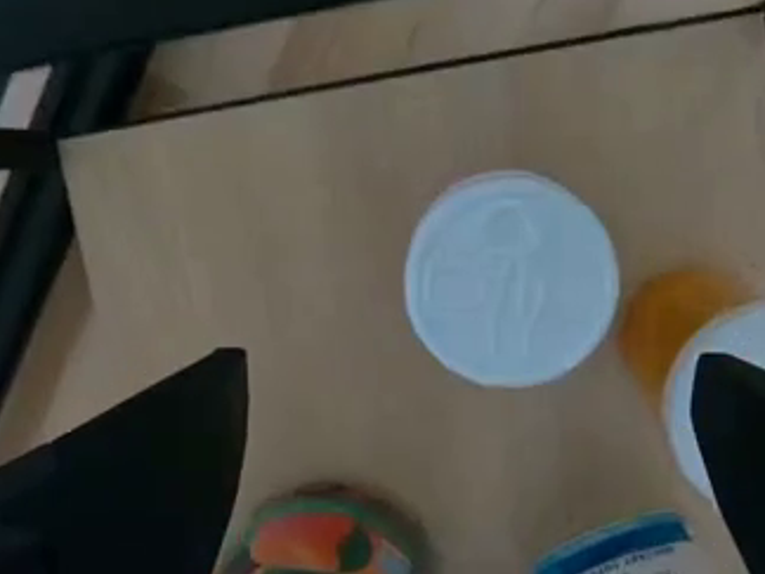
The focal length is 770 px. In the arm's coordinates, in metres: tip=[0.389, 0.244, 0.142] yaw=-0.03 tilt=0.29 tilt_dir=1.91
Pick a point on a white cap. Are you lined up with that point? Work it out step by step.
White cap: pixel (511, 277)
Spot straight below the gripper: (490, 351)
Gap right in the image: about 0.004 m
Gap up in the image: about 0.013 m
Image right, in the arm's axes = (cos(yaw), sin(yaw)) = (cos(-0.03), sin(-0.03)) = (1.000, -0.030)
Image up, in the arm's axes = (-sin(yaw), cos(yaw)) = (0.030, 1.000)
Move = gap right * image right + gap up * image up = 0.004 * (1.000, -0.030) + 0.013 * (0.030, 1.000) = (0.004, 0.013) m
Target = tip + move = (0.389, 0.244) + (0.004, 0.013) = (0.393, 0.257) m
Length of the move = sqrt(0.004^2 + 0.013^2) = 0.014 m
Lined up (within 0.02 m)? 0.014 < 0.02, so yes
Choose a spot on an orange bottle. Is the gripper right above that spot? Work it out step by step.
Orange bottle: pixel (674, 320)
Spot straight below the gripper: (490, 351)
Gap right in the image: about 0.041 m
Gap up in the image: about -0.001 m
Image right, in the arm's axes = (cos(yaw), sin(yaw)) = (cos(-0.03), sin(-0.03)) = (1.000, -0.030)
Image up, in the arm's axes = (-sin(yaw), cos(yaw)) = (0.030, 1.000)
Move = gap right * image right + gap up * image up = 0.041 * (1.000, -0.030) + (-0.001) * (0.030, 1.000) = (0.041, -0.002) m
Target = tip + move = (0.389, 0.244) + (0.041, -0.002) = (0.430, 0.242) m
Length of the move = sqrt(0.041^2 + (-0.002)^2) = 0.041 m
Lined up (within 0.02 m)? 0.041 >= 0.02, so no
